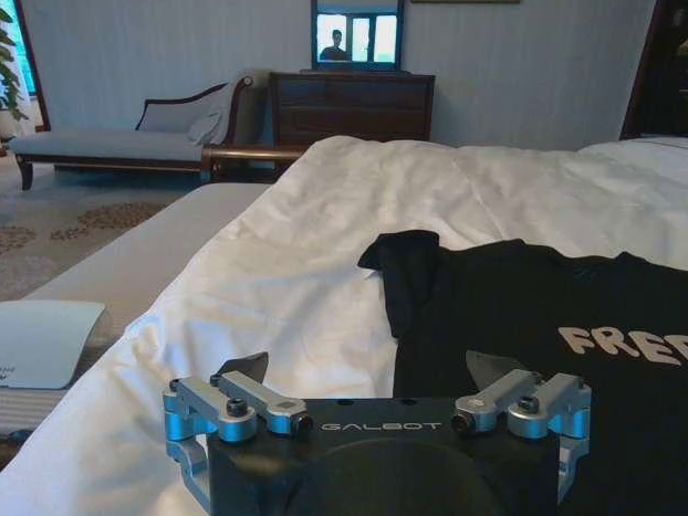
- The point at (64, 483) is how far from the camera?
1: 0.86 m
2: 0.48 m
3: 0.27 m
4: 1.52 m
- 3
- How far away from the viewer does the point at (108, 154) sit?
1: 3.12 m
2: 4.70 m
- 1
- How much more distant than the point at (177, 248) is the point at (287, 120)?
1: 13.17 m
2: 3.81 m
3: 7.08 m
4: 2.05 m
- 4
- Check which of the point at (73, 275) and the point at (62, 448) is farther from the camera.
1: the point at (62, 448)
2: the point at (73, 275)
- 2
- camera to the point at (655, 168) distance pls
1: 1.27 m
2: 4.10 m
3: 2.28 m
- 1
- Distance between the point at (62, 448) and the point at (177, 248) please
1: 1.23 m
2: 0.87 m
- 2
- Measure the point at (73, 275) to the point at (655, 168), straight line.
1: 0.78 m
2: 0.38 m
3: 0.19 m
4: 1.58 m
- 4
- From the point at (108, 154), how far is the point at (64, 483)?
1: 6.66 m
2: 13.25 m
3: 26.35 m
4: 3.35 m
- 4
